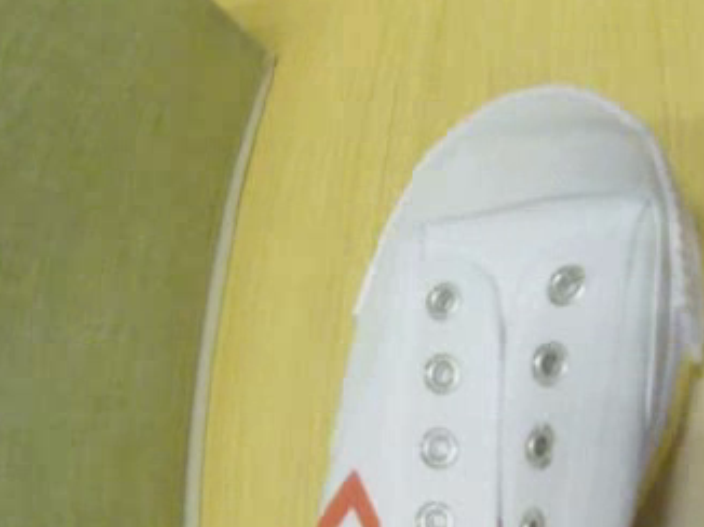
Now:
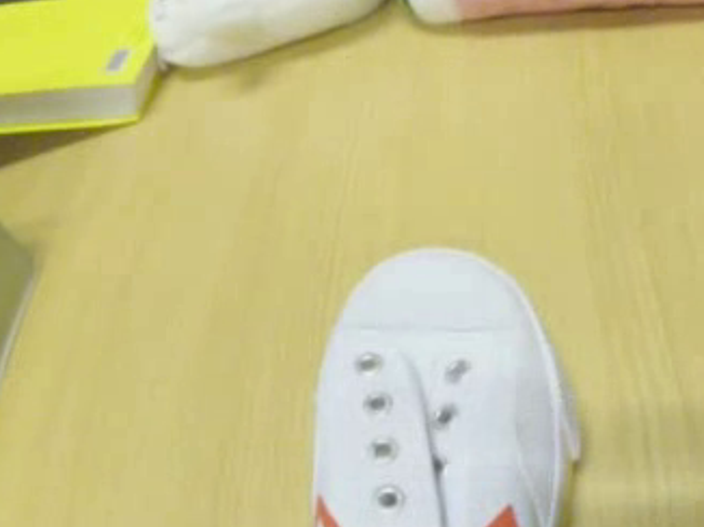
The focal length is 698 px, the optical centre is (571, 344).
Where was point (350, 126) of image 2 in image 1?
out of view
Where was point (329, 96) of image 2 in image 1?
out of view
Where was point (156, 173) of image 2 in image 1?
out of view
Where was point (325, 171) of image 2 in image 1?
out of view
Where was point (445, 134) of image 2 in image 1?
out of view
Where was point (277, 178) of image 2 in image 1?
out of view
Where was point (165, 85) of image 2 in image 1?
out of view
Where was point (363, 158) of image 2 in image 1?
out of view
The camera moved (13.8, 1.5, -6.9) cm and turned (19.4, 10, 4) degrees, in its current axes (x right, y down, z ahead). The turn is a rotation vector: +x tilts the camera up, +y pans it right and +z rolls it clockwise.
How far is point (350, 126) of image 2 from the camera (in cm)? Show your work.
In image 1: out of view, so can't triangulate
Depth by eye ≈ 35.8 cm
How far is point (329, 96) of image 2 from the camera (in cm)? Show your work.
In image 1: out of view, so can't triangulate
Depth by eye ≈ 37.8 cm
